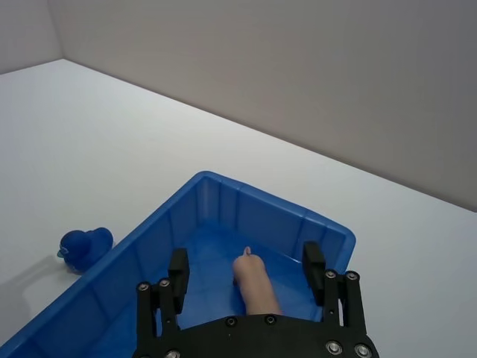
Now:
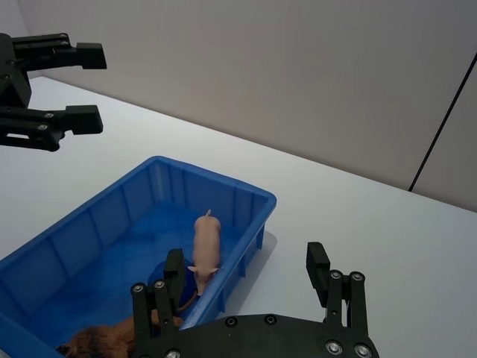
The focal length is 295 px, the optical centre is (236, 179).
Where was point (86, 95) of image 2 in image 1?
[114, 84]
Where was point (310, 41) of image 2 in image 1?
[389, 36]
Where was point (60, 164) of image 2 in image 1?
[91, 167]
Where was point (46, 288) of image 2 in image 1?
[84, 337]
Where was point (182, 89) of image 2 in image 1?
[222, 83]
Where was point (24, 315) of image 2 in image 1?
out of view
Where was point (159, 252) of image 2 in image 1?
[210, 288]
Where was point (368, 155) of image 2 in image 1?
[443, 173]
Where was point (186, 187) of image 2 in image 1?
[239, 210]
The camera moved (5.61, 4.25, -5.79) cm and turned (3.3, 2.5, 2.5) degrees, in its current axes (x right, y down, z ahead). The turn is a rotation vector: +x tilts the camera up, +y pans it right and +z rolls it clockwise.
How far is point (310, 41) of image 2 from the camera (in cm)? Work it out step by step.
Same point in image 1: (389, 36)
Lens distortion: small
Without the rotation = (389, 36) rotated by (-3.3, -2.5, -2.5) degrees = (364, 53)
Parallax in x = 364 − 310 = 54 px
Pixels from centre = 364 − 236 = 128 px
Depth = (focal length × move right − pixels from centre × move ahead) ÷ parallax = (295 × 5.61 − 128 × (-5.79)) ÷ 54 = (1654.95 − (-741.12)) ÷ 54 = 2396.07 ÷ 54 = 44.4 cm
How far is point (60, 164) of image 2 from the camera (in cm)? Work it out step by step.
Same point in image 1: (91, 167)
Lens distortion: small
Without the rotation = (91, 167) rotated by (-3.3, -2.5, -2.5) degrees = (75, 191)
Parallax in y = 191 − 164 = 27 px
Pixels from centre = 191 − 179 = 12 px
Depth = (focal length × move down − pixels from centre × move ahead) ÷ parallax = (295 × 4.25 − 12 × (-5.79)) ÷ 27 = (1253.75 − (-69.48)) ÷ 27 = 1323.23 ÷ 27 = 49.0 cm
